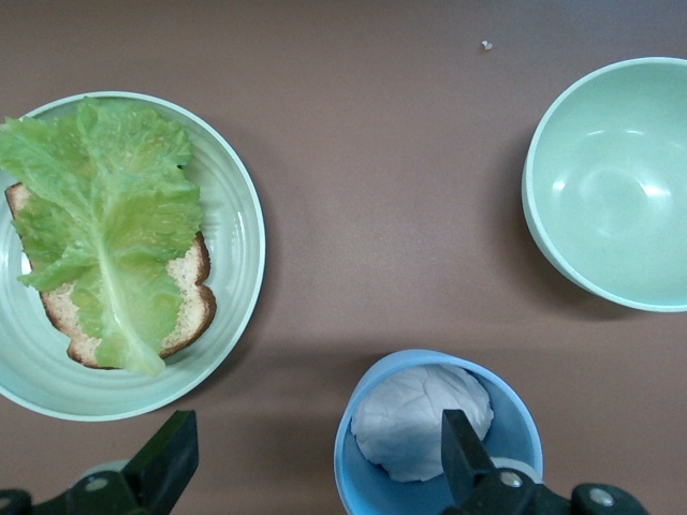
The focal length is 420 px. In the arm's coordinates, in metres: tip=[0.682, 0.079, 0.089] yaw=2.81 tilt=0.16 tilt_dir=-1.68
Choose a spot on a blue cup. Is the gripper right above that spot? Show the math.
Blue cup: at (368, 493)
Spot straight below the gripper: (337, 371)
Error right in the picture ≈ 0.018 m
Error up in the picture ≈ -0.040 m
Picture right, in the arm's axes = (cos(yaw), sin(yaw)) = (cos(2.81), sin(2.81)) = (-0.946, 0.326)
Picture up, in the arm's axes = (-sin(yaw), cos(yaw)) = (-0.326, -0.946)
Move = error right × picture right + error up × picture up = 0.018 × (-0.946, 0.326) + (-0.040) × (-0.326, -0.946) = (-0.004, 0.044) m
Goal = tip + move = (0.682, 0.079) + (-0.004, 0.044) = (0.678, 0.123) m
Length of the move = √((-0.004)² + 0.044²) = 0.044 m
Lined up (within 0.02 m)? 0.044 ≥ 0.02, so no
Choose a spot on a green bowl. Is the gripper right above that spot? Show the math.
Green bowl: at (604, 177)
Spot straight below the gripper: (337, 371)
Error right in the picture ≈ 0.170 m
Error up in the picture ≈ 0.118 m
Picture right, in the arm's axes = (cos(yaw), sin(yaw)) = (cos(2.81), sin(2.81)) = (-0.946, 0.326)
Picture up, in the arm's axes = (-sin(yaw), cos(yaw)) = (-0.326, -0.946)
Move = error right × picture right + error up × picture up = 0.170 × (-0.946, 0.326) + 0.118 × (-0.326, -0.946) = (-0.199, -0.056) m
Goal = tip + move = (0.682, 0.079) + (-0.199, -0.056) = (0.483, 0.023) m
Length of the move = √((-0.199)² + (-0.056)²) = 0.207 m
Lined up (within 0.02 m)? 0.207 ≥ 0.02, so no
